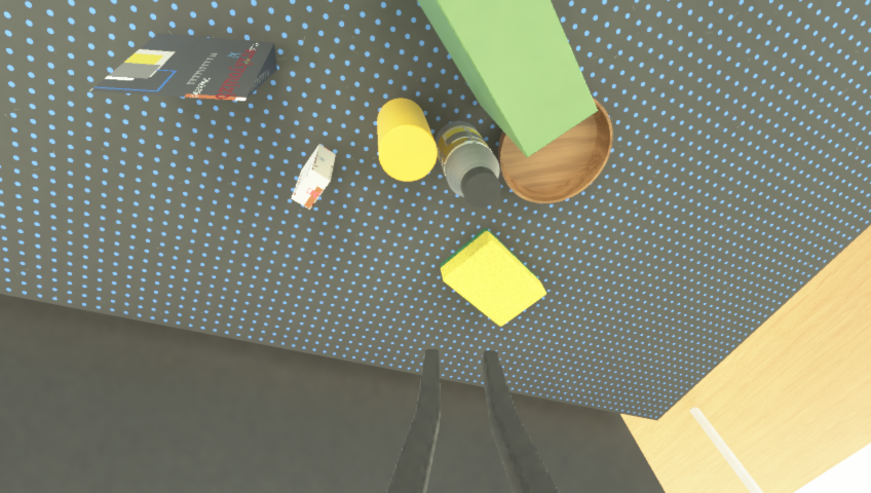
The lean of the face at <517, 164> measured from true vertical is 90 deg.
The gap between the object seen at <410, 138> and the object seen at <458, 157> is 1.4 cm.
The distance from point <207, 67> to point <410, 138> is 15.2 cm.
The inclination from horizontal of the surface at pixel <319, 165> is 90 deg.
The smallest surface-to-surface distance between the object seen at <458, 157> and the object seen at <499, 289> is 8.4 cm.
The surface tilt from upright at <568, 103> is 90 deg.
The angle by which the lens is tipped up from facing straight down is 34 deg.
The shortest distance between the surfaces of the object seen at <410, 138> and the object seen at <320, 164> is 4.9 cm.
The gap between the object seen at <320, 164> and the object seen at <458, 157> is 9.8 cm.
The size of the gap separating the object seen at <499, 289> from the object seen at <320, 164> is 17.2 cm.
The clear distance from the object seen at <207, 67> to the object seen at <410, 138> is 9.4 cm.
